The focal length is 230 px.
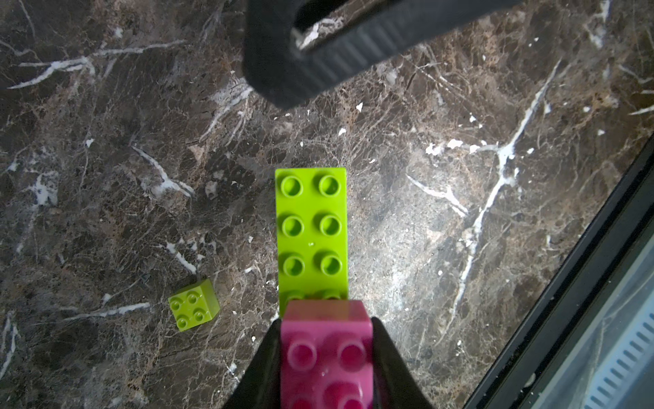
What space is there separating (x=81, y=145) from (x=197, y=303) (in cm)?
18.0

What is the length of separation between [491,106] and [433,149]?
0.07 meters

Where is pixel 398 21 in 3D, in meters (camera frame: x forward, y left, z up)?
(0.050, -0.017, 0.036)

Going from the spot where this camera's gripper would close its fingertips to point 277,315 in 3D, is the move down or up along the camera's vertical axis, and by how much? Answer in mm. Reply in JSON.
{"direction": "down", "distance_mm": 59}

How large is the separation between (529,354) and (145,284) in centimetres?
39.5

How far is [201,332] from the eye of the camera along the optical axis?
0.750 ft

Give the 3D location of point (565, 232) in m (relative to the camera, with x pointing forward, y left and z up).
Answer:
(0.234, -0.250, -0.032)

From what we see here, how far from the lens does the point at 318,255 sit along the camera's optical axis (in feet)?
0.33

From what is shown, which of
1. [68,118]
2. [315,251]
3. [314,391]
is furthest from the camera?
[68,118]

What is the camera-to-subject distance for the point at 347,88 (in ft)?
0.73

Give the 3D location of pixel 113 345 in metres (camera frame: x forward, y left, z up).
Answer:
(0.227, 0.205, -0.137)

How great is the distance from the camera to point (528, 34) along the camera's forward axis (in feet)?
0.74

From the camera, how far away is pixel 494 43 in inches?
8.85

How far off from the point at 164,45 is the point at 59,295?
9.82 inches

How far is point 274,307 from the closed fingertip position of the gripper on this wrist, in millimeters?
151

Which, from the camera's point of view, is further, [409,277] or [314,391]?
[409,277]

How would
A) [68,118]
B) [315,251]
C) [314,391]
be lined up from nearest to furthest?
[314,391], [315,251], [68,118]

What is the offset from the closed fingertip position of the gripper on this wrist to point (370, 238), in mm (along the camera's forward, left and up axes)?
(134, -49, 13)

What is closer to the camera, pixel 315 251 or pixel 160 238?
pixel 315 251

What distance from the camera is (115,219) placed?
0.729 feet

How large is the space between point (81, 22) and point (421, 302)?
1.360 ft

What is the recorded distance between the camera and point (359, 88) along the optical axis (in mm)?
223

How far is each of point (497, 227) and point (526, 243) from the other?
0.04 m

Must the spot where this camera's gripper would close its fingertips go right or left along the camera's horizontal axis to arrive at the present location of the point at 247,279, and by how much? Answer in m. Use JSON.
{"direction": "left", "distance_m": 0.073}

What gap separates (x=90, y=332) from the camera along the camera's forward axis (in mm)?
226

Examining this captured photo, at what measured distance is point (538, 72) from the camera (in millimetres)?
227

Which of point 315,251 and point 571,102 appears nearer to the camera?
point 315,251
